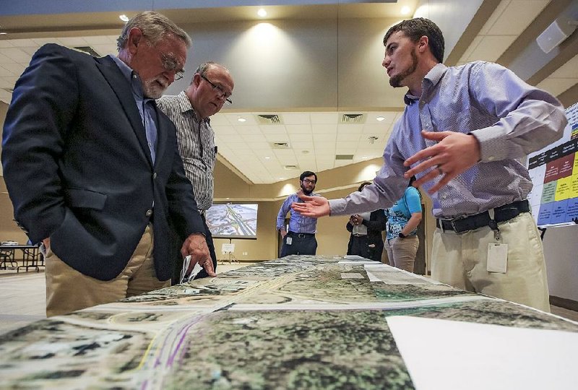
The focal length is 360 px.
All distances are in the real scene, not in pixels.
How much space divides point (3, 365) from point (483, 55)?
14.3ft

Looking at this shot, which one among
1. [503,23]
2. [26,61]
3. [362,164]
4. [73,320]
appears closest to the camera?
[73,320]

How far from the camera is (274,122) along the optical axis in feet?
18.9

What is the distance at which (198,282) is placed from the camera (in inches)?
34.9

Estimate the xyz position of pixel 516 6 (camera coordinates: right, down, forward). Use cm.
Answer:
(185, -153, 295)

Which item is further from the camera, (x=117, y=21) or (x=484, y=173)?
(x=117, y=21)

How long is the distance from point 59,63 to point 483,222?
1302 millimetres

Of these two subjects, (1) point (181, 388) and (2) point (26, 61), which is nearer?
(1) point (181, 388)

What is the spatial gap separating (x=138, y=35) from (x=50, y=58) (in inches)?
14.1

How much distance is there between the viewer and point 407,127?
1.48 metres

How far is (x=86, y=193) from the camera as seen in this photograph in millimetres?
932

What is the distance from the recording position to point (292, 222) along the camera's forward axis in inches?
141

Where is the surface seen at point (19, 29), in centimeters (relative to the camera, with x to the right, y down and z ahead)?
(-328, -201, 441)

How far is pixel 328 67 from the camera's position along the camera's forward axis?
4277 millimetres

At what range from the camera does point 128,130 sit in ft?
3.45

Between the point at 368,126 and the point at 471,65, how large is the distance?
497 cm

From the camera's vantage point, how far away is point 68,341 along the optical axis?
0.35m

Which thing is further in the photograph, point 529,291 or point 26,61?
point 26,61

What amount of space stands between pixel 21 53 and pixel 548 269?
6.88 metres

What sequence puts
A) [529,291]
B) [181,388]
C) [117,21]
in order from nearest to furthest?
[181,388]
[529,291]
[117,21]

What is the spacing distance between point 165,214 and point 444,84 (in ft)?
3.47

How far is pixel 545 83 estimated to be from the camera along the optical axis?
11.6 ft

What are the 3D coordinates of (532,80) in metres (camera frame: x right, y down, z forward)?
(2.32, -1.09, 3.46)
